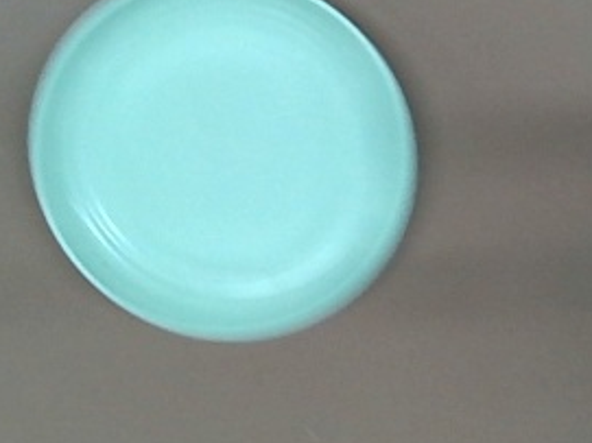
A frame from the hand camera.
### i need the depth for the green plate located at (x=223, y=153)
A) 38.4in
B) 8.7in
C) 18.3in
C) 18.3in

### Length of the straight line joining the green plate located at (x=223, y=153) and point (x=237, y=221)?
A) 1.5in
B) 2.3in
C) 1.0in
A) 1.5in

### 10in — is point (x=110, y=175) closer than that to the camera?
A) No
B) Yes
A) No

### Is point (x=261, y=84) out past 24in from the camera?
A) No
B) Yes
A) No

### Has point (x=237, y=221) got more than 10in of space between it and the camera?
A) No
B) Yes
B) Yes

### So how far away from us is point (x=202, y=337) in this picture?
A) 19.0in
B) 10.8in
A) 19.0in

